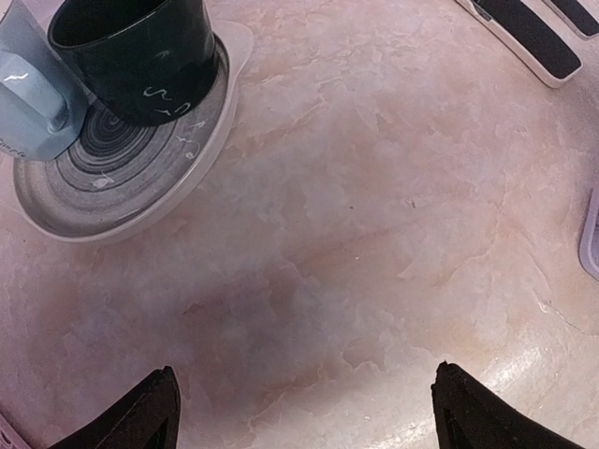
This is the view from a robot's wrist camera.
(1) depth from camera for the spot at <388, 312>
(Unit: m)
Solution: about 0.172 m
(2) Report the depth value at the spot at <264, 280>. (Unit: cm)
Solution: about 18.0 cm
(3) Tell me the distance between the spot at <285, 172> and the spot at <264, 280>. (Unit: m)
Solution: about 0.065 m
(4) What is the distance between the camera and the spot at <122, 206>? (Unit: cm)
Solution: about 18.6 cm
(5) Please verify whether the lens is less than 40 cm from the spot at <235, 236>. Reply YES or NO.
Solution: YES
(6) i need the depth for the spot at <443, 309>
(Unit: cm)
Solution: about 17.0 cm
